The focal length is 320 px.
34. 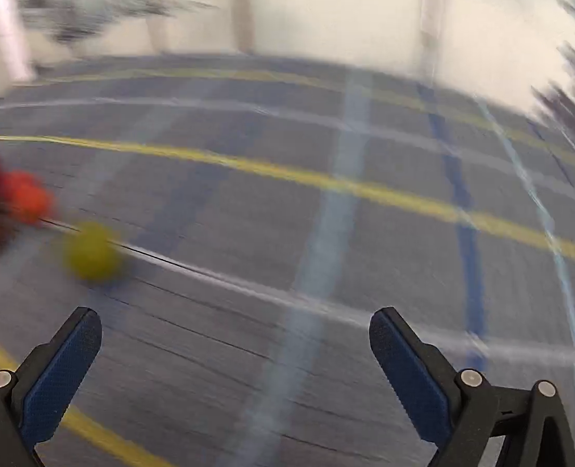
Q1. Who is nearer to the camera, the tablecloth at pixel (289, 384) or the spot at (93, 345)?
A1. the spot at (93, 345)

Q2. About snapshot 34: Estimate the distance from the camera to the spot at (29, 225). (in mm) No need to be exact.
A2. 201 mm

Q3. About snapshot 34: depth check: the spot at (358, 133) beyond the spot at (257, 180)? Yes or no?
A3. yes

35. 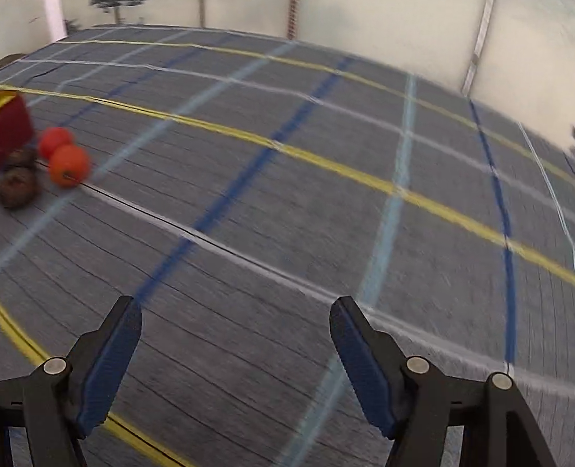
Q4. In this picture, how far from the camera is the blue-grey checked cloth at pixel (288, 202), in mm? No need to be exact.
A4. 212 mm

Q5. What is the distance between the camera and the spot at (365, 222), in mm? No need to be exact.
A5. 209 mm

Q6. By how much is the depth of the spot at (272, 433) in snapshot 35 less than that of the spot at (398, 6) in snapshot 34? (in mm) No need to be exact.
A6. 491 mm

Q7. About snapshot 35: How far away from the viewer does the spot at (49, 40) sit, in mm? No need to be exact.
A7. 1219 mm

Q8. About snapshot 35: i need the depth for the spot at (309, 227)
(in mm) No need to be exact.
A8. 199 mm

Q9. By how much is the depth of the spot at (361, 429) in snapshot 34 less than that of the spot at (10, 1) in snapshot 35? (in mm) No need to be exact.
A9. 710 mm

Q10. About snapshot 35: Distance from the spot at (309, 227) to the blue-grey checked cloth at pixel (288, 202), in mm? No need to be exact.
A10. 25 mm

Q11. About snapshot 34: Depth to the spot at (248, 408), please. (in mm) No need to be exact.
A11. 133 mm

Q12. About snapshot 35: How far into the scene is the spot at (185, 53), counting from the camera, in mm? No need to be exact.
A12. 399 mm

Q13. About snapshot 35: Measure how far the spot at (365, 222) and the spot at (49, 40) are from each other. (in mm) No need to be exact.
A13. 2051 mm

